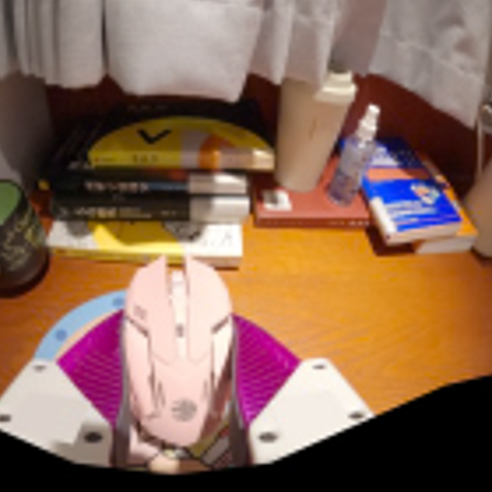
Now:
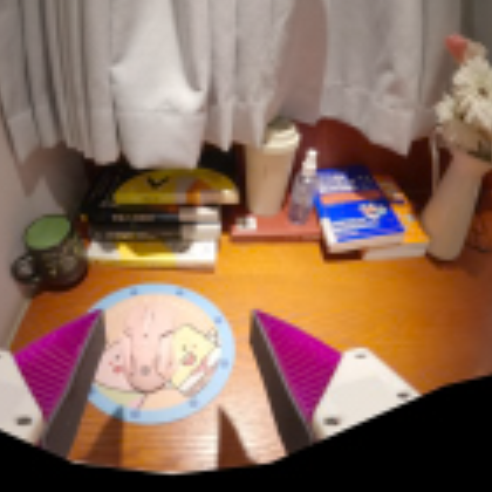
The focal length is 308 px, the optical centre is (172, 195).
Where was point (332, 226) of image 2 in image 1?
[386, 210]
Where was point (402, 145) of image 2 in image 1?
[470, 115]
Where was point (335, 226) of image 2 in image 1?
[390, 210]
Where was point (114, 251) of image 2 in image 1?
[87, 236]
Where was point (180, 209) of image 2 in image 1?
[190, 175]
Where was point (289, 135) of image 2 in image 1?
[346, 81]
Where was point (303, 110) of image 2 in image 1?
[356, 57]
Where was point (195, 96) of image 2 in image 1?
out of view
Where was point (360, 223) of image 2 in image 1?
[416, 207]
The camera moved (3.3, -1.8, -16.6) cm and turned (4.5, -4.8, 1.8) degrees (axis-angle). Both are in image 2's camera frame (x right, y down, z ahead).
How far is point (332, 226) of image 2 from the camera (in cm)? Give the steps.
Match in image 1: (386, 210)
Lens distortion: too large to triangulate
Depth ≈ 45.4 cm
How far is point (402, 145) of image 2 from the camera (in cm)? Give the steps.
Match in image 1: (470, 115)
Lens distortion: too large to triangulate
Depth ≈ 36.5 cm
